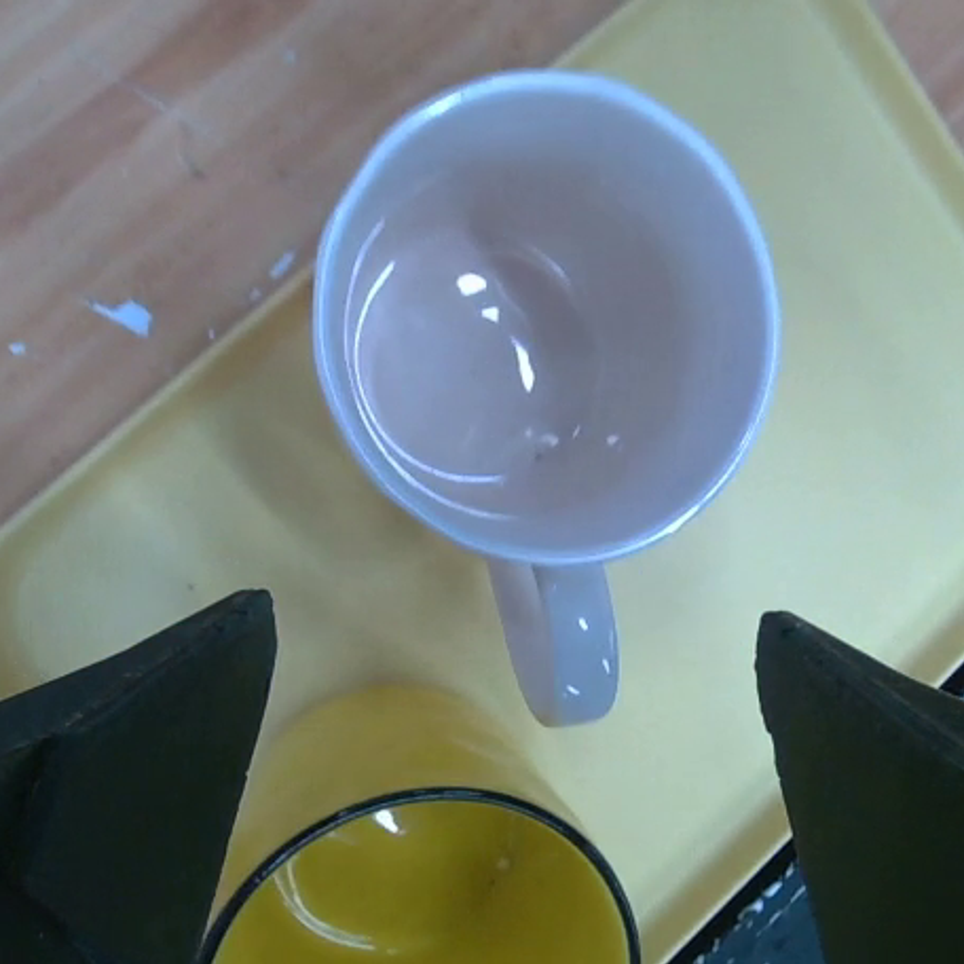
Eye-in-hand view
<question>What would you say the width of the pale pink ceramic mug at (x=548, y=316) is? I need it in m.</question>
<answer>0.083</answer>
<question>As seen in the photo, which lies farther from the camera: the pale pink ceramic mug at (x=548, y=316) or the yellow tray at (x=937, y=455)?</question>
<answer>yellow tray</answer>
